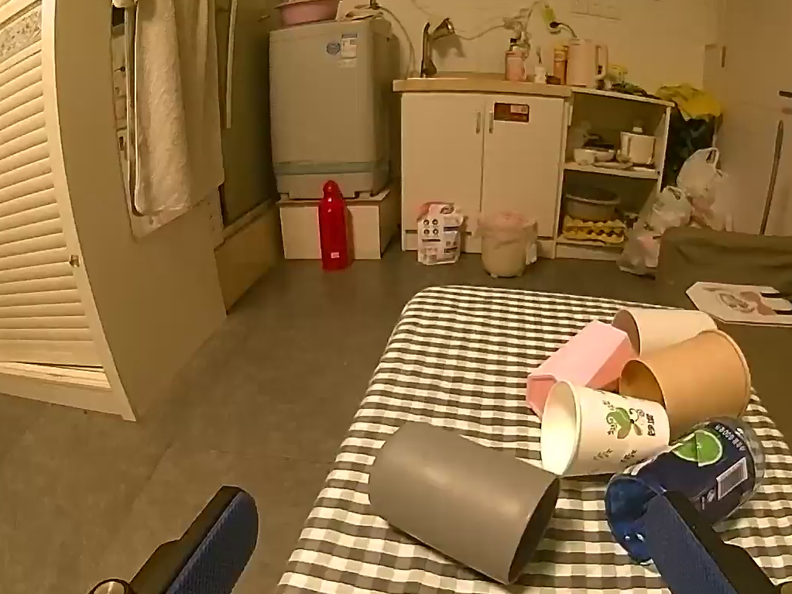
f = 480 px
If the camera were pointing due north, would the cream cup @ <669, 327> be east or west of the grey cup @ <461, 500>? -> east
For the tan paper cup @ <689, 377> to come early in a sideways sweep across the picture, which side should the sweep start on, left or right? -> right
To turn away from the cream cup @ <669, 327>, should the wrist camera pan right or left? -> left
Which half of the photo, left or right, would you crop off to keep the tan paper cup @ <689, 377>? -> left
